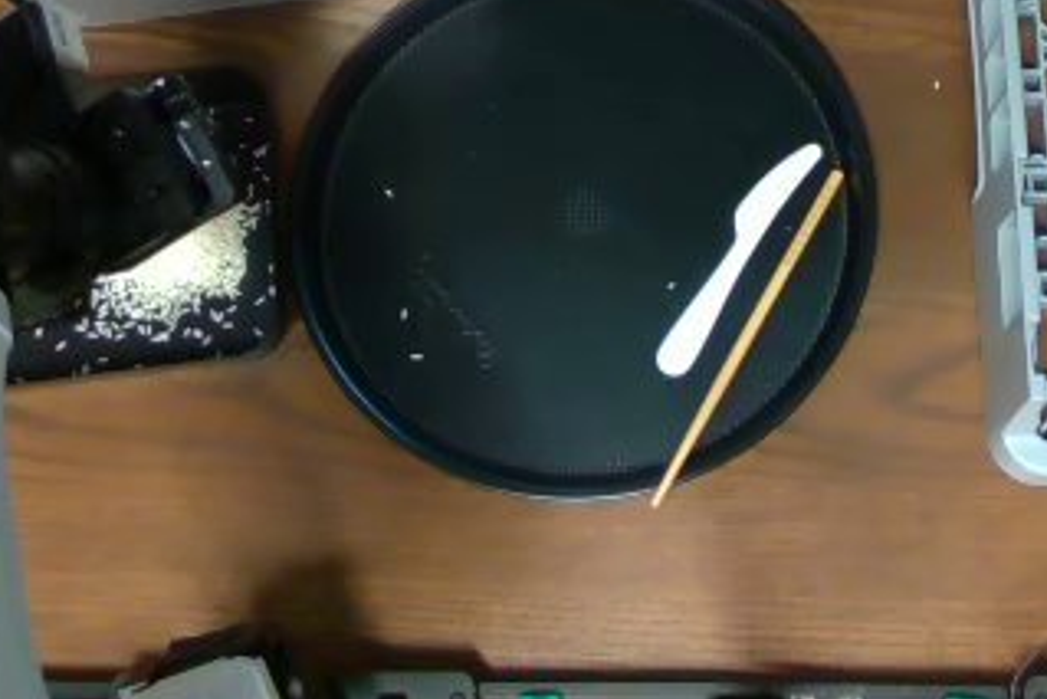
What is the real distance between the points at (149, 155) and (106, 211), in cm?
3.1
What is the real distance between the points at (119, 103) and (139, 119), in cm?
1.2
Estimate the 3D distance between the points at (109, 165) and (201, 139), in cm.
4.2
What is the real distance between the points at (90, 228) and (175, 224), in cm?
4.1
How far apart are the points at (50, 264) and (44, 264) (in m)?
0.004
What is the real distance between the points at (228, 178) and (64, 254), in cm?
7.8
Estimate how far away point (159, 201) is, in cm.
65.3
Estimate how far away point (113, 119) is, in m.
0.656
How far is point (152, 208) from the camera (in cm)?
65.4
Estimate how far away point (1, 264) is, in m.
0.518
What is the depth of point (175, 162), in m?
0.651
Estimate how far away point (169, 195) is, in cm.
65.2
